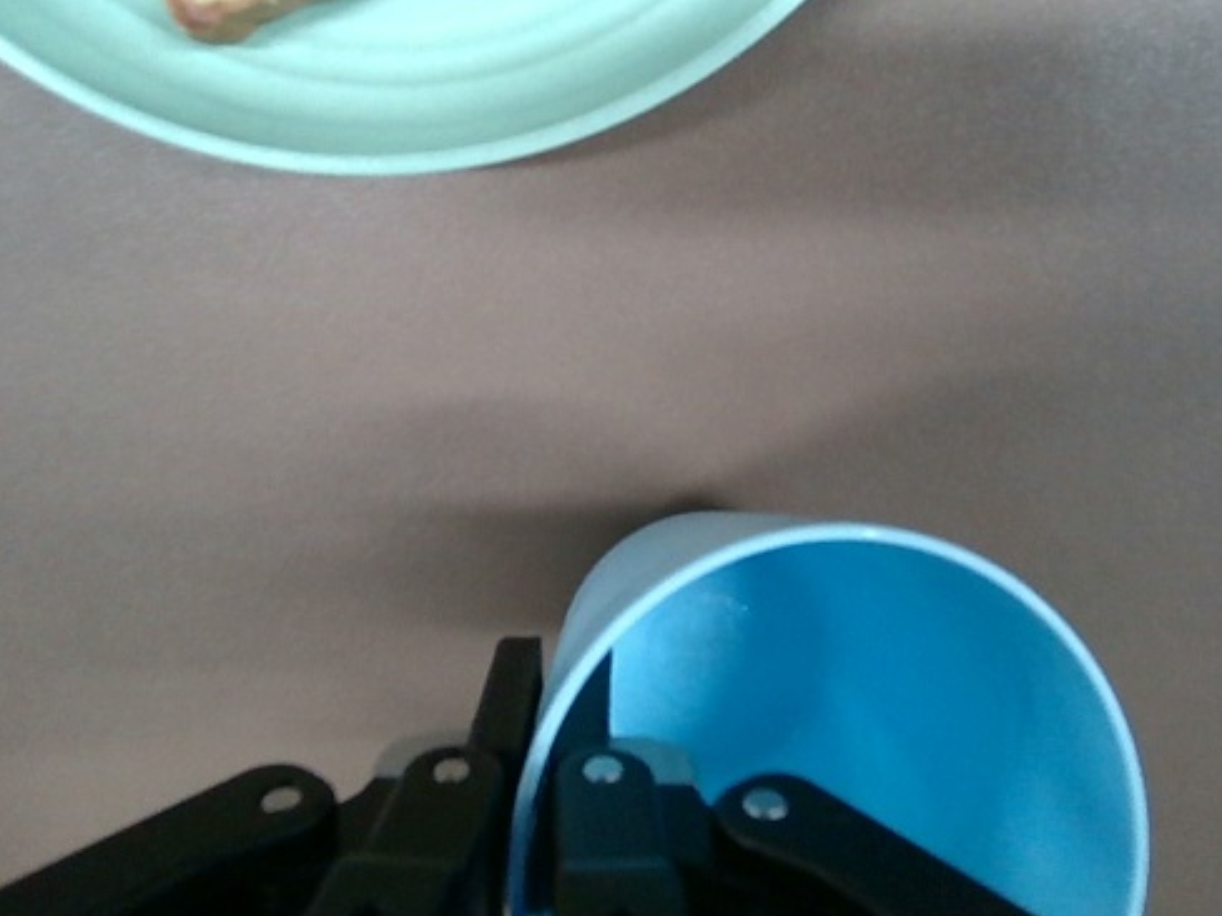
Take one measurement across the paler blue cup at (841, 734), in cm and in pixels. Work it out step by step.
Real span ≈ 8.0 cm
Opposite edges: (538, 734), (1130, 734)
Apparent span = 1130 − 538 = 592 px
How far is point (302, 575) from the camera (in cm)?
20.5
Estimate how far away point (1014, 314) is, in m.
0.186
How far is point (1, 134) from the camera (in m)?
0.181
